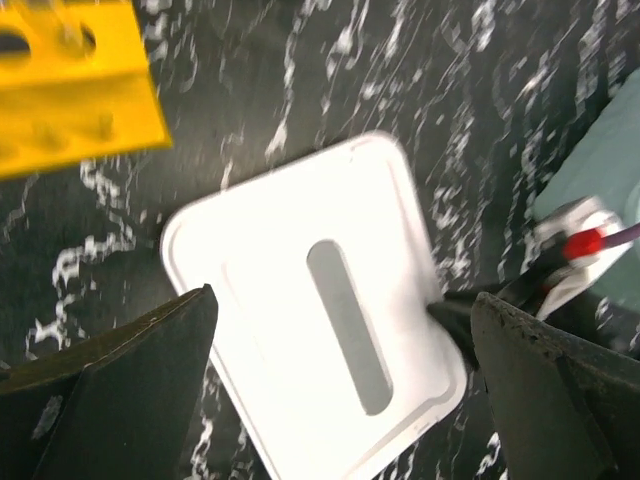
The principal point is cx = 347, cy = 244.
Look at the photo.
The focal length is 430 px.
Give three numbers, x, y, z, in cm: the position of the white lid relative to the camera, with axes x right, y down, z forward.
[-2.6, -1.8, 39.5]
